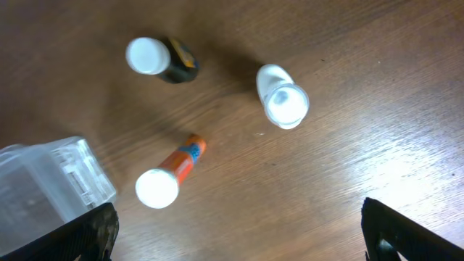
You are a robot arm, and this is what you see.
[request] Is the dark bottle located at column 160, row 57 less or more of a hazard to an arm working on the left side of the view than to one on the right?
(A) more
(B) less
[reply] (A)
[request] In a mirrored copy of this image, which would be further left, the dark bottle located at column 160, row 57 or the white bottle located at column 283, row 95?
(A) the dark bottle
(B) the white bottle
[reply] (B)
